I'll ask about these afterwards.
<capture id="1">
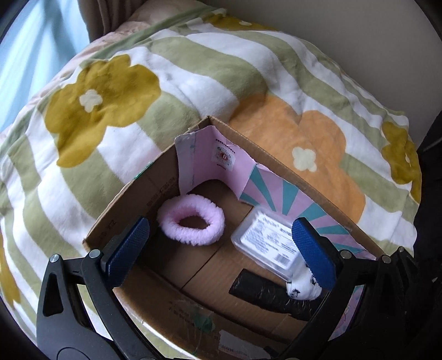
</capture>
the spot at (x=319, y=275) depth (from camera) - 6.8 cm
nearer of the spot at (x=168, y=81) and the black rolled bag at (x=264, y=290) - the black rolled bag at (x=264, y=290)
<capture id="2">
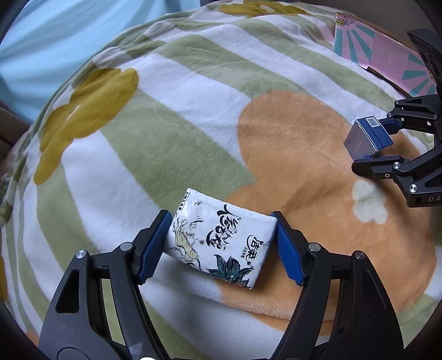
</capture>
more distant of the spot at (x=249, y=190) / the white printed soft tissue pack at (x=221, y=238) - the spot at (x=249, y=190)
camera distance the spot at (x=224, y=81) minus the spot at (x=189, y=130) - 2.8 cm
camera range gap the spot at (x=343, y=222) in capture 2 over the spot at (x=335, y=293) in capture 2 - 2.9 cm
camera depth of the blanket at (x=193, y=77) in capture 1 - 24.1 cm
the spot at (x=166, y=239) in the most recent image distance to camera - 9.6 cm
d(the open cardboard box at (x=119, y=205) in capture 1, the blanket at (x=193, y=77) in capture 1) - 21.6 cm
